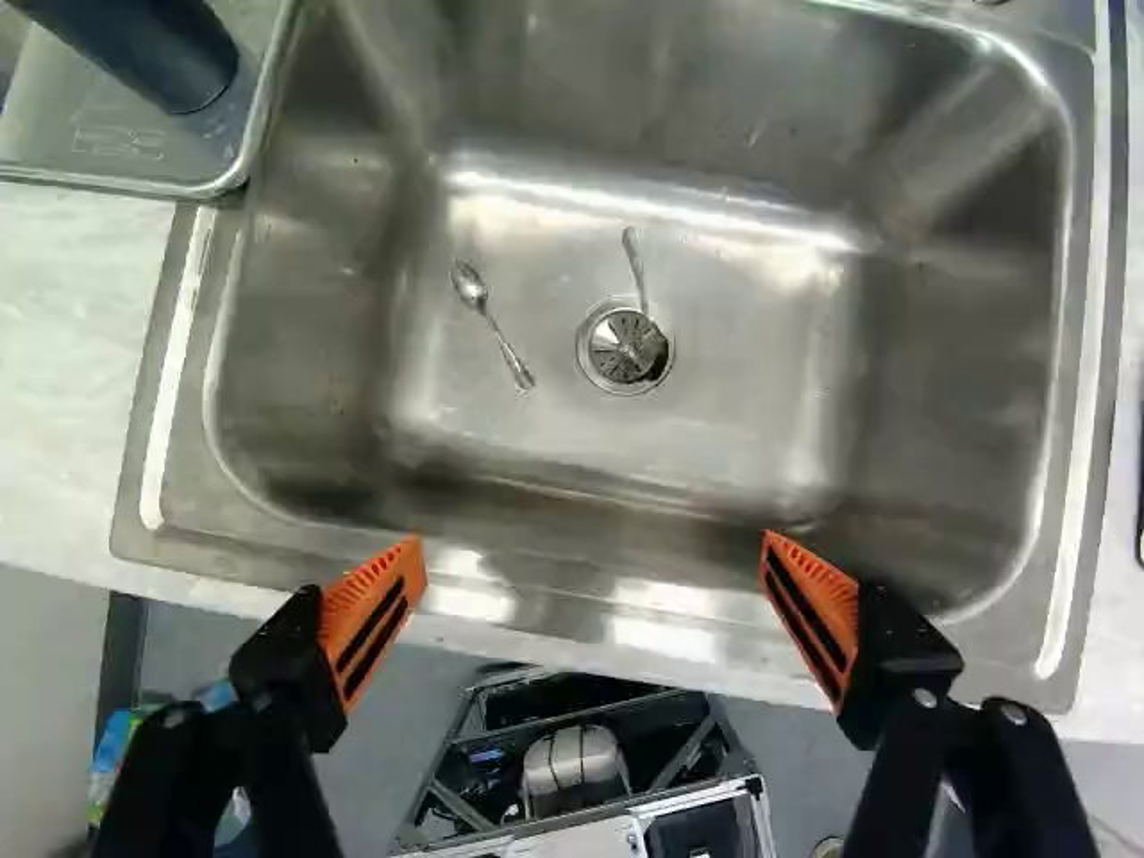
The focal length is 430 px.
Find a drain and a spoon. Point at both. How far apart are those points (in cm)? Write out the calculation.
Drain: at (621, 347), depth ≈ 48.6 cm
Spoon: at (471, 286), depth ≈ 47.4 cm
Gap in the image plane ≈ 18.0 cm
Depth gap = 48.6 - 47.4 = 1.2 cm
Straight-line distance = √(gap in the image plane² + depth gap²) = √(18.0² + 1.2²) = 18.0 cm
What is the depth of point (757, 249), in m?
0.476
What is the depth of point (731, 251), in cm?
47.8
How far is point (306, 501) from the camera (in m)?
0.292
